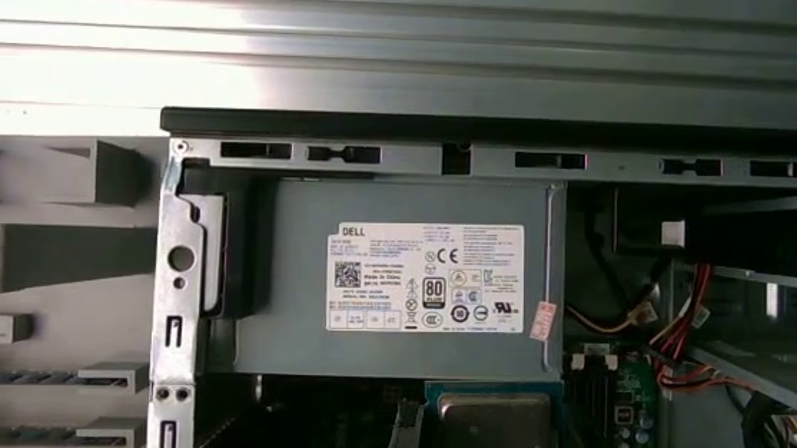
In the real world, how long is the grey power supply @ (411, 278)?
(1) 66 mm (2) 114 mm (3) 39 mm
2
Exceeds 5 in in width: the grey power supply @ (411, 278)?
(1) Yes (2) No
2
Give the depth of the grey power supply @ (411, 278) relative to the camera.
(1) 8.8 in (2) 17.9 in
1
